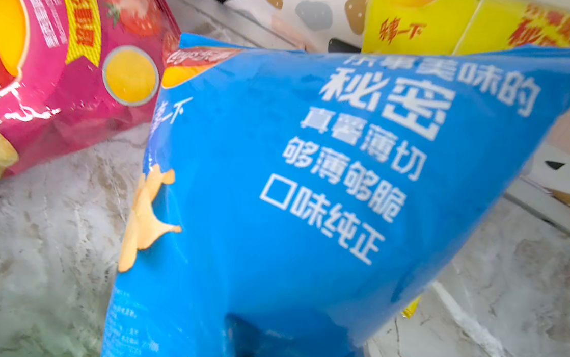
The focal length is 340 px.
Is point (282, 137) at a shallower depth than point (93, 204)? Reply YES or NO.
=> YES
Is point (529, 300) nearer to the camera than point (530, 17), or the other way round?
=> Point (530, 17) is nearer the lens.
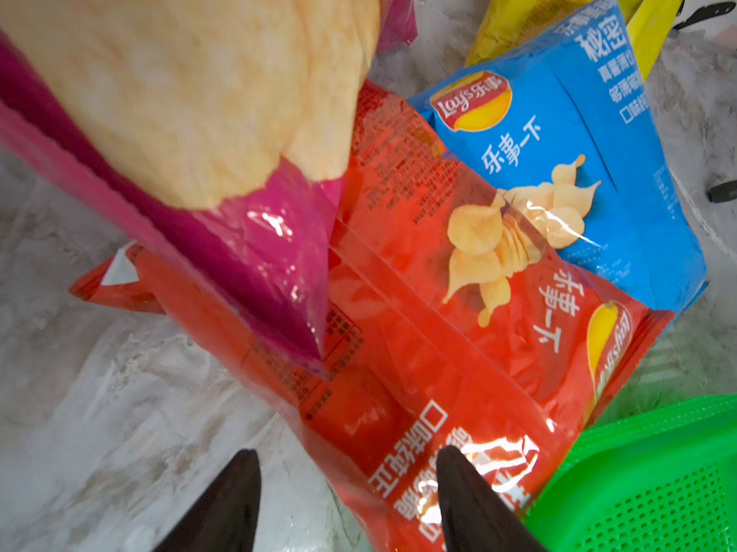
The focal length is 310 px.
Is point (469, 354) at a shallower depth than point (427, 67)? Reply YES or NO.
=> YES
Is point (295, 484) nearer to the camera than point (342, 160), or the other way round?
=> Point (342, 160) is nearer the lens.
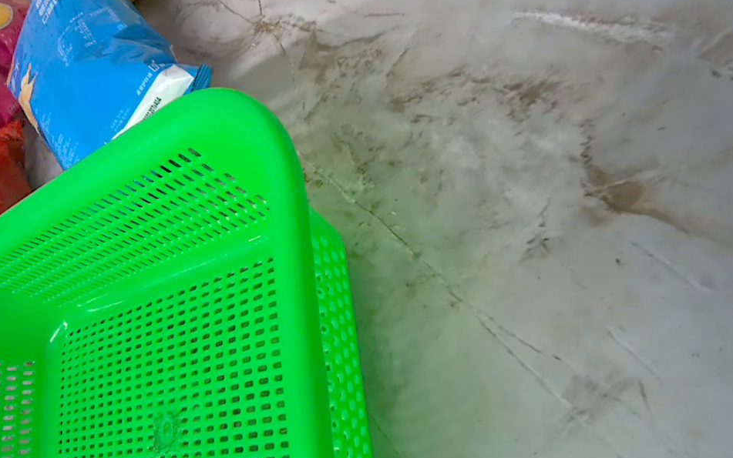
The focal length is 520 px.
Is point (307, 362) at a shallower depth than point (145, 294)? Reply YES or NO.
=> YES
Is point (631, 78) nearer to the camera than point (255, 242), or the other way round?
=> Point (631, 78) is nearer the lens.
